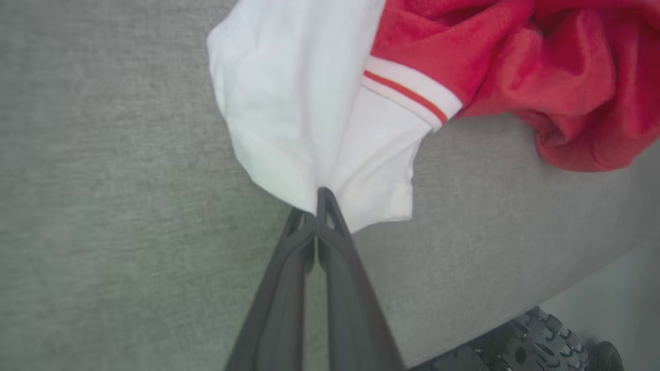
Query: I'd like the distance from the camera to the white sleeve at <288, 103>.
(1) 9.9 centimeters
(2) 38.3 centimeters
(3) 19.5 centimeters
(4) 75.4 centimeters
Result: (1) 9.9 centimeters
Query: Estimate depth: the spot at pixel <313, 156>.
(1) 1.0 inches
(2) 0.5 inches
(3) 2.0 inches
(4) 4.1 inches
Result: (4) 4.1 inches
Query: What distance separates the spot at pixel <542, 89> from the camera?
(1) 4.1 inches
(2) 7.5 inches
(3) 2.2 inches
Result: (1) 4.1 inches
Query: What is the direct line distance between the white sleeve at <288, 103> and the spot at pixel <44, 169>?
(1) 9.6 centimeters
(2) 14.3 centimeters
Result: (1) 9.6 centimeters
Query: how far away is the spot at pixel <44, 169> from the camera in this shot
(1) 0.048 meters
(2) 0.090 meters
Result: (2) 0.090 meters
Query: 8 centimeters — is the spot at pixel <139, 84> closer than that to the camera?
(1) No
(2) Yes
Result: (1) No
